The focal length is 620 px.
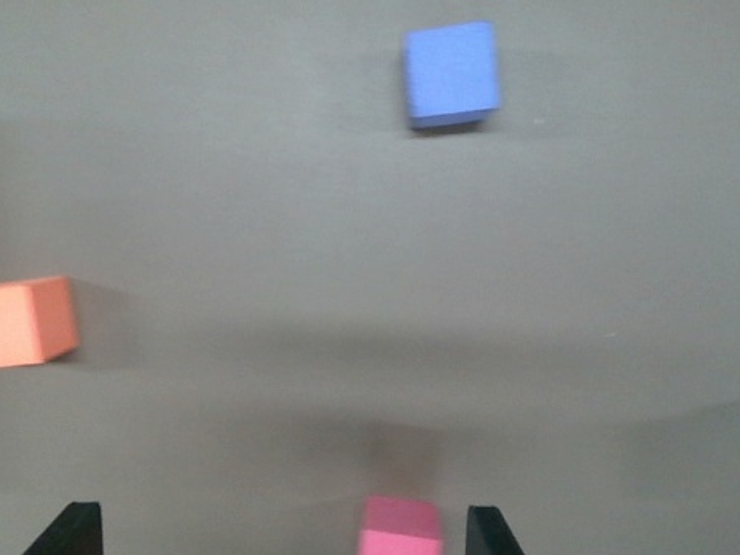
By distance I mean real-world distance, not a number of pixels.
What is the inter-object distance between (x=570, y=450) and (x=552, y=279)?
14.4 cm

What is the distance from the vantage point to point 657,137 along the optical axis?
49.0 cm

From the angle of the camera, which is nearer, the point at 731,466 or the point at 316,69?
the point at 316,69

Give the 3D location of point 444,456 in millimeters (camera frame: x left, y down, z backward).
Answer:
(-62, 152, -525)

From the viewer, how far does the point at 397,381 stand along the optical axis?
0.518 m

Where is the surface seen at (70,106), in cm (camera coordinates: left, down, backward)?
(24.9, -14.3, -49.7)

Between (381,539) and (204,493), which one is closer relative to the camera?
(381,539)

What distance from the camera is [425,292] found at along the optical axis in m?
0.508

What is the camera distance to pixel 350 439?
525 mm

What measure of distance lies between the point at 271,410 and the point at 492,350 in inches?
7.54

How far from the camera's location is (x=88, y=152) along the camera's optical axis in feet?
1.645

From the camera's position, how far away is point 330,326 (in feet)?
1.685

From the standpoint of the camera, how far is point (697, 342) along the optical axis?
508 millimetres

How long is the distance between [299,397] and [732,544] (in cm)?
38.0

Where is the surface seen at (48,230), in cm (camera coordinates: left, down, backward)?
(27.5, -4.0, -51.0)

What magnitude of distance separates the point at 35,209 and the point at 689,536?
2.021ft

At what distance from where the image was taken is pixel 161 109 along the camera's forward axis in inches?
19.52

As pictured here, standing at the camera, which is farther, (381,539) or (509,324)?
(509,324)

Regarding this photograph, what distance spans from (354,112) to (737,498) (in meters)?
0.444

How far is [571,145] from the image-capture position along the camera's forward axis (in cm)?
49.2

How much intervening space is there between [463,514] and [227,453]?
0.210 m
